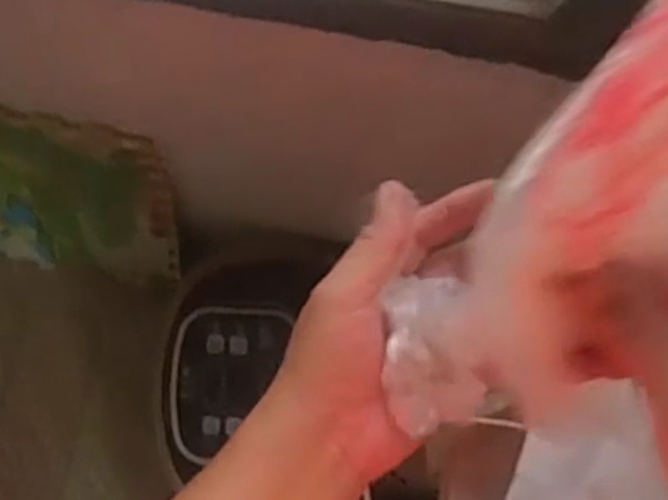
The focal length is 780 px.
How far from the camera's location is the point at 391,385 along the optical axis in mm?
349

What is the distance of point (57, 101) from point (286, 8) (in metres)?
0.358

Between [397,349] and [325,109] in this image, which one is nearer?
[397,349]

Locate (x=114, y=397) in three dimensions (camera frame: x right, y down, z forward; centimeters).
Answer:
(-34.7, 23.3, 118.9)

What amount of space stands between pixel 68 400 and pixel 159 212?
405mm

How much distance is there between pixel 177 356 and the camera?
3.052ft

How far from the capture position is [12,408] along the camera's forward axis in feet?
3.896

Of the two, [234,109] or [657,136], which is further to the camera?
[234,109]

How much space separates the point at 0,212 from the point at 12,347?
250 mm

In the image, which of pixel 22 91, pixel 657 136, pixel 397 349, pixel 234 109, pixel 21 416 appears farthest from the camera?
pixel 21 416

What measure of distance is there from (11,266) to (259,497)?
1.035 metres

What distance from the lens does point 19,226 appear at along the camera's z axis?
3.648 ft

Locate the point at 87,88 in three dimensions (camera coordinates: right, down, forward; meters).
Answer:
(-0.249, -0.162, 0.780)

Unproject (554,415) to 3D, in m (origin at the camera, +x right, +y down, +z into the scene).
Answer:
(0.092, 0.071, 0.349)

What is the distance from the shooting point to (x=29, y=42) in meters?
0.735

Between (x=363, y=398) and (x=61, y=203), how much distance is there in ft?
2.500

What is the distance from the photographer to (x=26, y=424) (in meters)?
1.182

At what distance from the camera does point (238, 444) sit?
1.115ft

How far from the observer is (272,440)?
1.102 ft

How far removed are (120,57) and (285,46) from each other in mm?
164

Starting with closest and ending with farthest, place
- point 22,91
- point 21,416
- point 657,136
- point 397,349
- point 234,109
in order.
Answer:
point 657,136
point 397,349
point 22,91
point 234,109
point 21,416

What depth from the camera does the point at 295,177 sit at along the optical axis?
2.814ft

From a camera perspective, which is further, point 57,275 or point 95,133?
point 57,275
